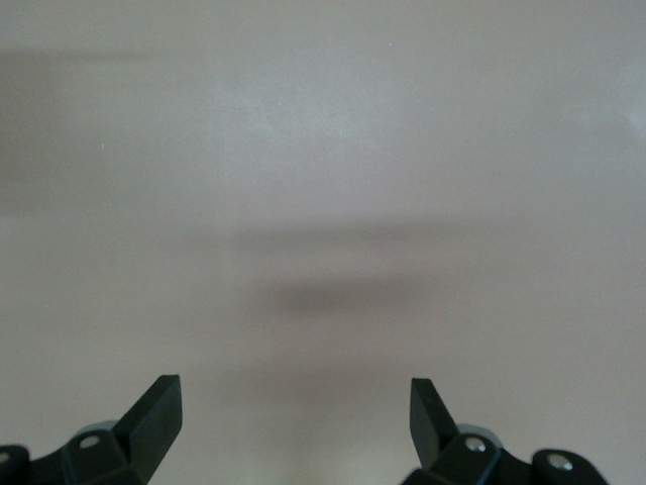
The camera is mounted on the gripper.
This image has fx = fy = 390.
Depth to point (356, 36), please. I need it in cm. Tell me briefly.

Point (356, 36) appears at a camera distance of 49.2 cm.

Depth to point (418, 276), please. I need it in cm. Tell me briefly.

Point (418, 276) appears at a camera distance of 54.8 cm.

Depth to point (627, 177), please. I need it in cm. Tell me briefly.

Point (627, 177) appears at a camera distance of 52.7 cm.

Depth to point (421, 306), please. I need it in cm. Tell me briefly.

Point (421, 306) appears at a camera distance of 55.5 cm.

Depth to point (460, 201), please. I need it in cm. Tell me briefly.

Point (460, 201) appears at a camera distance of 53.0 cm.

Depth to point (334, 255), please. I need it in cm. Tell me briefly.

Point (334, 255) appears at a camera distance of 54.1 cm.

